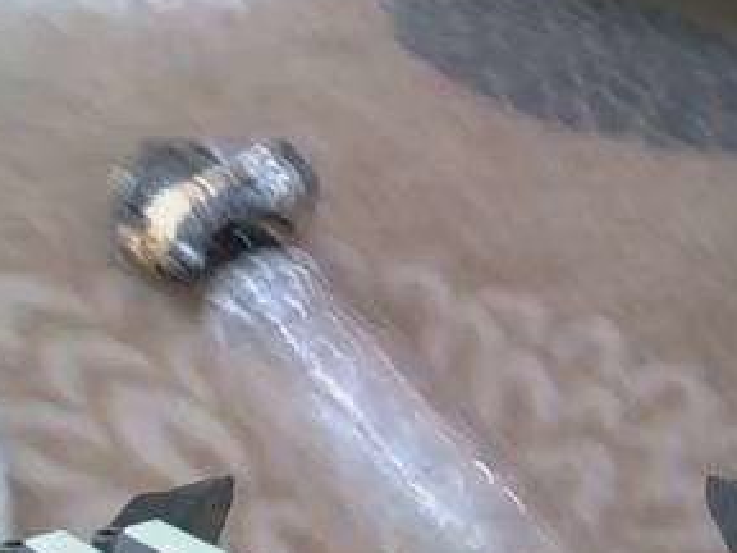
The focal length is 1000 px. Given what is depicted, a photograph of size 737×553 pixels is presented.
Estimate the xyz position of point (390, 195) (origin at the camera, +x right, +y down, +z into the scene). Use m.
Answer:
(0.013, -0.046, 0.569)

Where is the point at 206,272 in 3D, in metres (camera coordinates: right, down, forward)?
(-0.075, -0.002, 0.473)

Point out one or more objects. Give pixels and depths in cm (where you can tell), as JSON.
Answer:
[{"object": "wrapper", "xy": [211, 206], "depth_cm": 46.2}, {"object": "bottle", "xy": [346, 375]}]

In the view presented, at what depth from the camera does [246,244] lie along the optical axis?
47.3cm

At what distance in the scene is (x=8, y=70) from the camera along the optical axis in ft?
2.01

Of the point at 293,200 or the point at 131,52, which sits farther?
the point at 131,52

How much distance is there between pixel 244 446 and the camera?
38.6 cm

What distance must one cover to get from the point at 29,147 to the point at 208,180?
0.419 feet

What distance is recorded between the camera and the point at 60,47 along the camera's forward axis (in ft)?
2.15

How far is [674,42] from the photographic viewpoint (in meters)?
0.91

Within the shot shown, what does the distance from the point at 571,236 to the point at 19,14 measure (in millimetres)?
403

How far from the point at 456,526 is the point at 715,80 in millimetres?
599

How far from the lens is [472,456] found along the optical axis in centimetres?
40.3

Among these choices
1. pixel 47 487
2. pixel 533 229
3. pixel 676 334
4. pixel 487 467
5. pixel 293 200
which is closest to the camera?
pixel 47 487

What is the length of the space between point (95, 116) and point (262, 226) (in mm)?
185

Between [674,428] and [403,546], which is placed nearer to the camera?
[403,546]

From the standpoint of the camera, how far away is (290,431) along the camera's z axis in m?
0.40

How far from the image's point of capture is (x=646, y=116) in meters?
0.74
